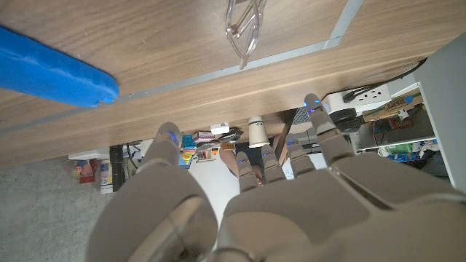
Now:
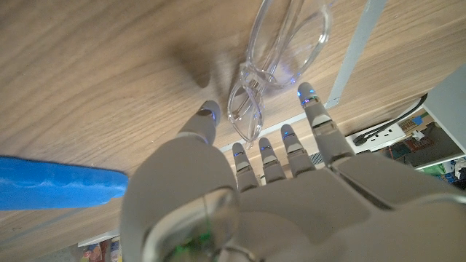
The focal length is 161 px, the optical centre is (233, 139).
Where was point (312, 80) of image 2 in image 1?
[318, 2]
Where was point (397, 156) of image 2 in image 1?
[377, 132]
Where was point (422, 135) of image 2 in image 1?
[407, 115]
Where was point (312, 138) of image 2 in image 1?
[305, 85]
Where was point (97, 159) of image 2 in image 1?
[83, 49]
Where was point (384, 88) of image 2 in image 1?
[388, 38]
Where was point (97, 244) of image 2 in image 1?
[87, 162]
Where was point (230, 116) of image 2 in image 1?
[228, 29]
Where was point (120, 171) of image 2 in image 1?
[109, 73]
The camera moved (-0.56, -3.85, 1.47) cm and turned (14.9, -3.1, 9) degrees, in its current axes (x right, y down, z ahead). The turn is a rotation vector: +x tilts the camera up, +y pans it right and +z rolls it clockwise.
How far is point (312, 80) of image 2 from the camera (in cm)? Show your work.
Same point in image 1: (318, 2)
Lens distortion: small, but non-square pixels can throw off triangulation
Depth by eye: about 18.4 cm
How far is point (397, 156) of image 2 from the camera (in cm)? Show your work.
Same point in image 1: (377, 132)
Lens distortion: small
With the camera's turn undone = (377, 132) rotated by (-14.9, 3.1, -9) degrees = (394, 150)
Parallax in y = 150 - 156 = -6 px, too small to triangulate
Depth by eye: about 169.4 cm
